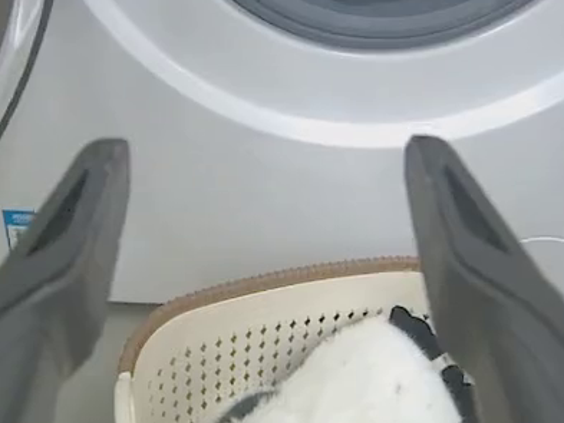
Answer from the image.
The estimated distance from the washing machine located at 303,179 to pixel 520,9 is 216 mm.
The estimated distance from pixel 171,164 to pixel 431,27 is 232 mm.
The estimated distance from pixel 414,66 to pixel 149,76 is 202 mm.
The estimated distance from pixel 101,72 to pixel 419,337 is 318 mm.
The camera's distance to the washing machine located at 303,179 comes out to 583 mm.
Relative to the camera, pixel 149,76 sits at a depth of 516 mm.
